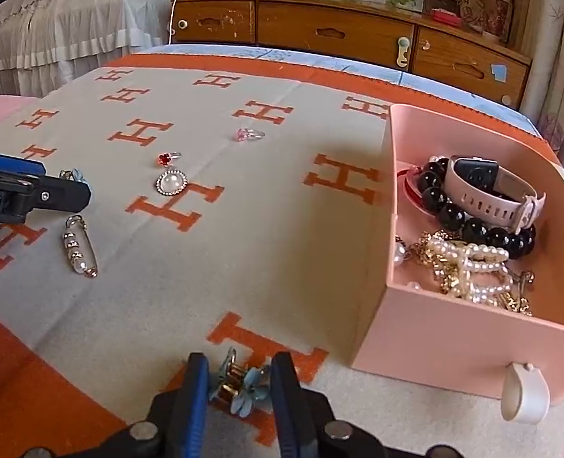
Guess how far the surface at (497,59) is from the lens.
76.3 centimetres
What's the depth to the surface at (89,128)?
28.9 centimetres
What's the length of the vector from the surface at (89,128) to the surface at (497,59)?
98.8 centimetres
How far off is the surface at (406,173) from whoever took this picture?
22.9 centimetres
